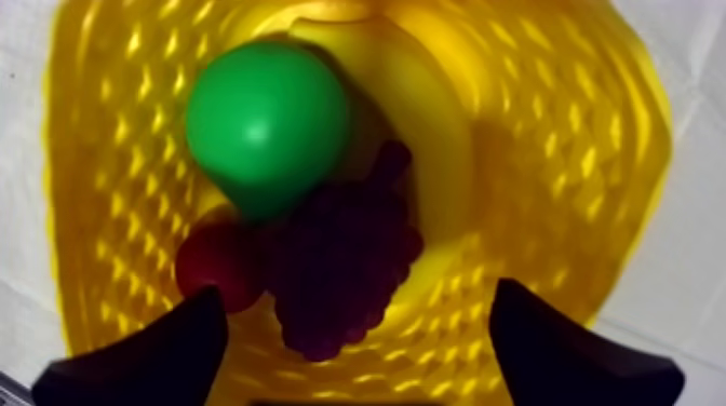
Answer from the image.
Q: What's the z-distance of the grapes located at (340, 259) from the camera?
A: about 16.9 cm
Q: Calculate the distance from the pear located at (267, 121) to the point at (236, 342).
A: about 13.2 cm
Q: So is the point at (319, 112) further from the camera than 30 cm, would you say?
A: no
